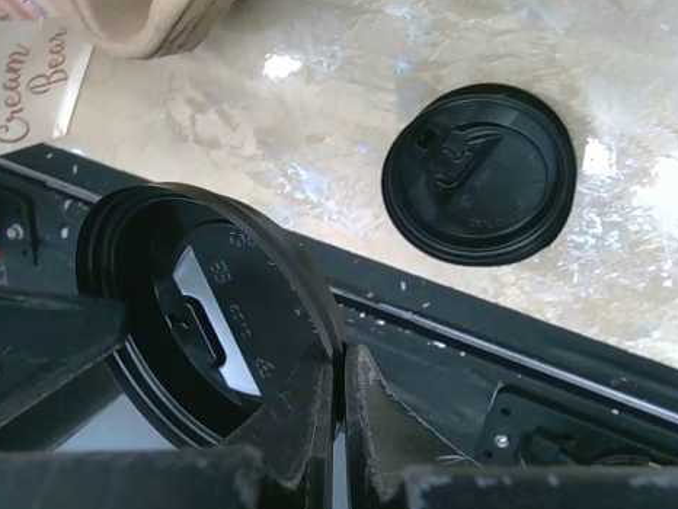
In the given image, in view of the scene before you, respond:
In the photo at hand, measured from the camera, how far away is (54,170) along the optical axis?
1.569 feet

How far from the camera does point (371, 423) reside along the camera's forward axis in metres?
0.09

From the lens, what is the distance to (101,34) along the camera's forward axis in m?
0.30

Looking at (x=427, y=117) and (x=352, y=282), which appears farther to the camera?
(x=352, y=282)

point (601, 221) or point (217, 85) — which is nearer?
point (601, 221)

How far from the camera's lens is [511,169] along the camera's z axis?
28.2 centimetres

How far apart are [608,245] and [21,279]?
50.7cm

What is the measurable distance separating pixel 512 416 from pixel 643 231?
0.14m

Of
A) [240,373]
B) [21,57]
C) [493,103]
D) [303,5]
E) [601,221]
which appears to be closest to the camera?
[240,373]

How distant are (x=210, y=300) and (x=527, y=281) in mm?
229

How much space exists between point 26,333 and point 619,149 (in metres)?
0.28

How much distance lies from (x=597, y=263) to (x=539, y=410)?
10.5 centimetres

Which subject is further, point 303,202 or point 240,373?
point 303,202

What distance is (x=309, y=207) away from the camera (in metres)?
0.39

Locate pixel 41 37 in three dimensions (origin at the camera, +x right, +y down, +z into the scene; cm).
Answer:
(-18.7, -13.6, 36.5)

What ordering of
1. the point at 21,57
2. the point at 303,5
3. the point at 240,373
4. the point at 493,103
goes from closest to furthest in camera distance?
1. the point at 240,373
2. the point at 493,103
3. the point at 303,5
4. the point at 21,57

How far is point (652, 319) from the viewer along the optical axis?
31.8cm

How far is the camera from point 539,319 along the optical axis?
350mm

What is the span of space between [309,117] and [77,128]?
0.666 ft

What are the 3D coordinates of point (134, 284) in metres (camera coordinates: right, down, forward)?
(-0.063, 0.009, 0.178)

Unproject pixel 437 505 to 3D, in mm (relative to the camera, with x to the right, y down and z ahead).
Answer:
(6, 14, 31)

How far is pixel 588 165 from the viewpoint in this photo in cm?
30.1

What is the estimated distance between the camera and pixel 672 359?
1.055 ft
